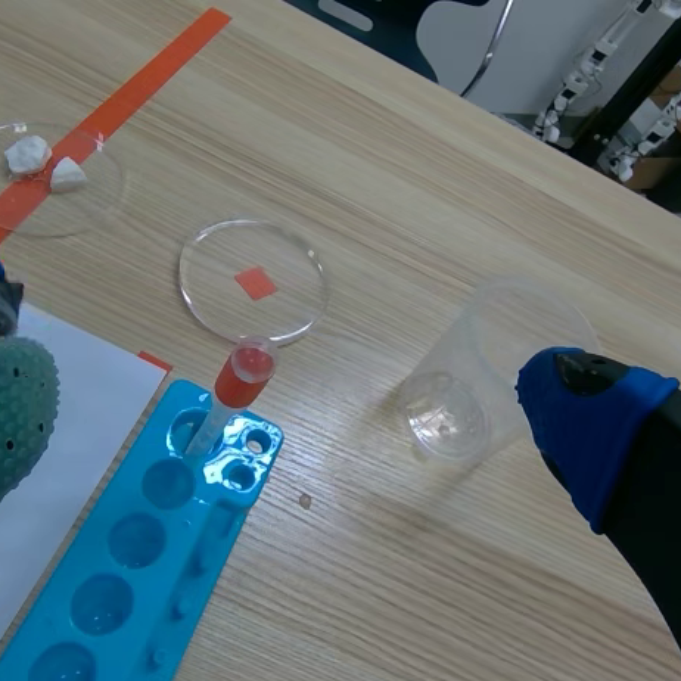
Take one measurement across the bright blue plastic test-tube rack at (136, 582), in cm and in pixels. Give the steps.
Actual size ~ 5.3 cm
Edges: (75, 536), (201, 615)
Size in pixels = sqrt((201 - 75)**2 + (615 - 536)**2) = 149 px
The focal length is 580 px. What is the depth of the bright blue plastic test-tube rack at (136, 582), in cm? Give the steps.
Depth = focal length * actual size / size in pixels = 580 * 5.3 / 149 = 20.6 cm
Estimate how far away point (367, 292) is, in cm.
38.3
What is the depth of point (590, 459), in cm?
9.6
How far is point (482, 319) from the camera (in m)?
0.294
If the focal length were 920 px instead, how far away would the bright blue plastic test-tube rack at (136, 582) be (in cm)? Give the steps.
Depth = focal length * actual size / size in pixels = 920 * 5.3 / 149 = 32.7 cm
